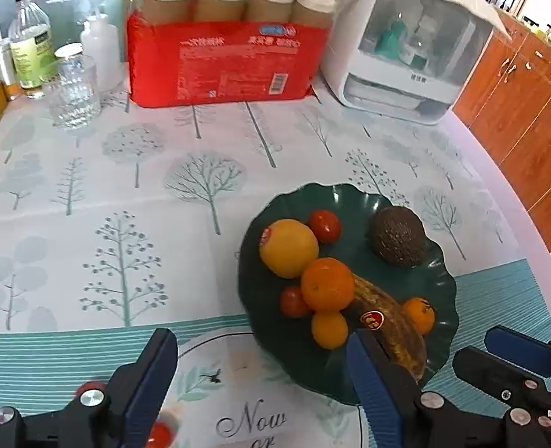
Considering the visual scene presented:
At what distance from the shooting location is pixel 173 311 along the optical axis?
0.900 ft

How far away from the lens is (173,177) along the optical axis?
36.5 cm

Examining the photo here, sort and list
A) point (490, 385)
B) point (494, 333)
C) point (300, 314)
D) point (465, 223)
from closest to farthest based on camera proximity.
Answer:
1. point (490, 385)
2. point (494, 333)
3. point (300, 314)
4. point (465, 223)

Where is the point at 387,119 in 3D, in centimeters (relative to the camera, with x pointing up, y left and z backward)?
(19.5, -20.6, -55.3)

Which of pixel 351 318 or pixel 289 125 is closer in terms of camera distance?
pixel 351 318

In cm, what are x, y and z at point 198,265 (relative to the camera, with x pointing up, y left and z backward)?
(-4.0, 7.5, -30.7)

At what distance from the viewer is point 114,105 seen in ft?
1.41

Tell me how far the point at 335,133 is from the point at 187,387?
405 mm

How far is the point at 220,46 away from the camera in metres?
0.38

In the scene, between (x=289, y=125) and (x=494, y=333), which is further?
(x=289, y=125)

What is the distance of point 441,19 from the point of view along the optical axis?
40.8 cm

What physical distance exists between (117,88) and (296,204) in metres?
0.36

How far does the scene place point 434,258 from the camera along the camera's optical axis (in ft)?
1.14

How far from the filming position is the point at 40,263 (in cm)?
26.5

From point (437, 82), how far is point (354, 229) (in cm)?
34.2

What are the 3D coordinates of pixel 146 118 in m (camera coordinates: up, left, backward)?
(0.153, 0.181, -0.421)

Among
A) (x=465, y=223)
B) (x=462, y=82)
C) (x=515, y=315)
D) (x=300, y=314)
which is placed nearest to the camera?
(x=300, y=314)

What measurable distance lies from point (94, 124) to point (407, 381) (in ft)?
1.55

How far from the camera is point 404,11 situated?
406 millimetres

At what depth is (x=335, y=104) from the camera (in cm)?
53.8

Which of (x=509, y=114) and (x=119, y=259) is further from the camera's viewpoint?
(x=509, y=114)

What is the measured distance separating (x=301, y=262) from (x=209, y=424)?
0.528 ft

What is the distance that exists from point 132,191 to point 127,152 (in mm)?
69
